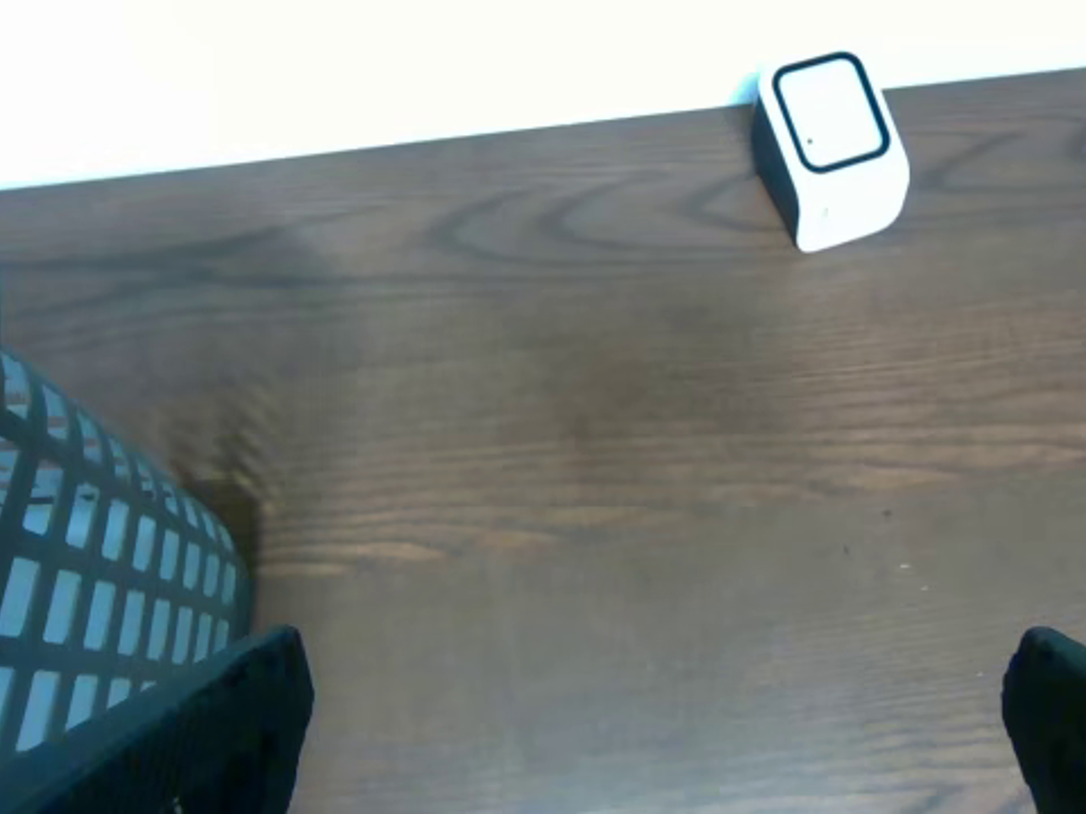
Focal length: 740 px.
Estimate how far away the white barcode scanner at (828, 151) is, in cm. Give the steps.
Physical span ≈ 13.4 cm
Opposite edges: (798, 62), (857, 237)
Apparent span = sqrt((857 - 798)^2 + (237 - 62)^2) = 185 px
Depth = focal length * physical span / apparent span = 740 * 13.4 / 185 = 53.6 cm
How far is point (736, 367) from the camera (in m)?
0.53
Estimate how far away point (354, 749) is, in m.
0.43
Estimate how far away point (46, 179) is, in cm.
59.7
